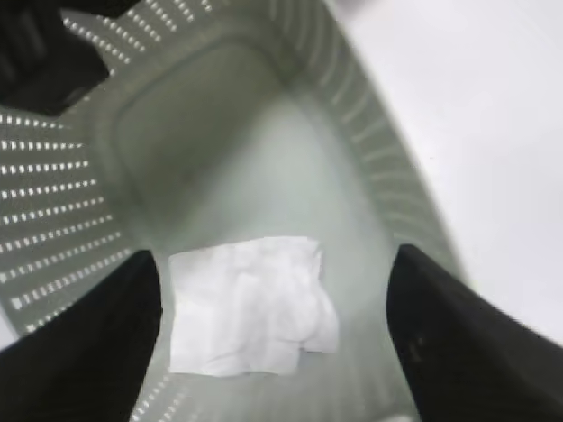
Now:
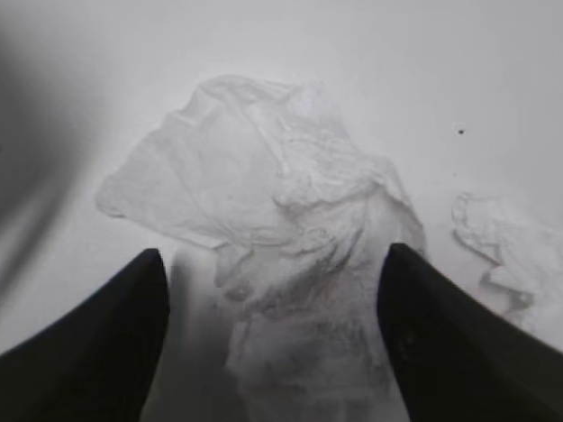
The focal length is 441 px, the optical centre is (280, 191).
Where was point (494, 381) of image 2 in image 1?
on the gripper
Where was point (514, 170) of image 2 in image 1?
out of view
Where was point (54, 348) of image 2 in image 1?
on the gripper
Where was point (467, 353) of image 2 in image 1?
on the gripper
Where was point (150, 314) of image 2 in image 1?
on the gripper
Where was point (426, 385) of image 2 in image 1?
on the gripper
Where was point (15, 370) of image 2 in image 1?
on the gripper
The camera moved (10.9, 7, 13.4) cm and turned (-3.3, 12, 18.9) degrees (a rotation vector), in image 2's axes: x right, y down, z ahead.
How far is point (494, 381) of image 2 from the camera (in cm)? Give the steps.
Same point in image 1: it moves with the camera, so can't triangulate
Estimated depth ≈ 6.5 cm
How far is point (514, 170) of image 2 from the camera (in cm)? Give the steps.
Same point in image 1: out of view, so can't triangulate
Estimated depth ≈ 12.8 cm
